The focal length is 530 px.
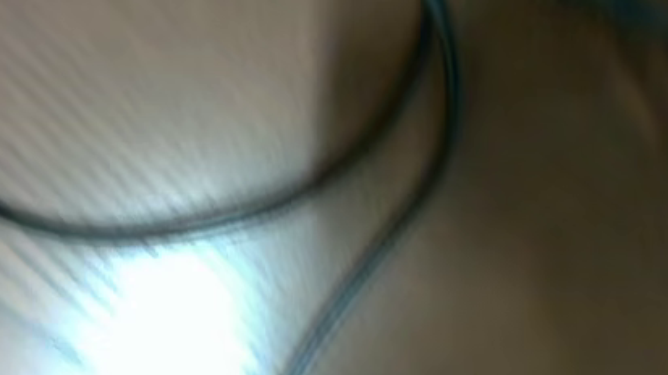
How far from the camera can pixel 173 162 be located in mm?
167

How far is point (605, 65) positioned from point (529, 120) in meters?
0.028

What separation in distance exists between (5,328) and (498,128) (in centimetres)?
17.9

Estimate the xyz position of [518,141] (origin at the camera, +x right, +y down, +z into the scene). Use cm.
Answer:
(5.8, -1.4, 17.0)

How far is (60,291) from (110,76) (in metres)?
0.074

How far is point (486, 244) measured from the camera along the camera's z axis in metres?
0.175

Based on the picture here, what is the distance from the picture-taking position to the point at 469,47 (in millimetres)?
165

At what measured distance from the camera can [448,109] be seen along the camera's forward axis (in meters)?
0.167

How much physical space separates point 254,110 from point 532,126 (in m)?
0.088

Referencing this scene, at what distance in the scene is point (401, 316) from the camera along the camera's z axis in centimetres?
17.8

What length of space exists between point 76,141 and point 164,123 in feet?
0.094

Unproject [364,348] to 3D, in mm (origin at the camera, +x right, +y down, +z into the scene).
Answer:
(11, 56, 180)

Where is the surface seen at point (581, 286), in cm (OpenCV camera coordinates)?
(8.4, 3.4, 17.9)

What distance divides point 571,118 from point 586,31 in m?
0.026

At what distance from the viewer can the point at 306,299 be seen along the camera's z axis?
176 mm

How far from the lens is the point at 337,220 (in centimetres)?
17.2

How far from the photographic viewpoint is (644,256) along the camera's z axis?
178 mm

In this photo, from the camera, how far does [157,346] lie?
0.177 metres
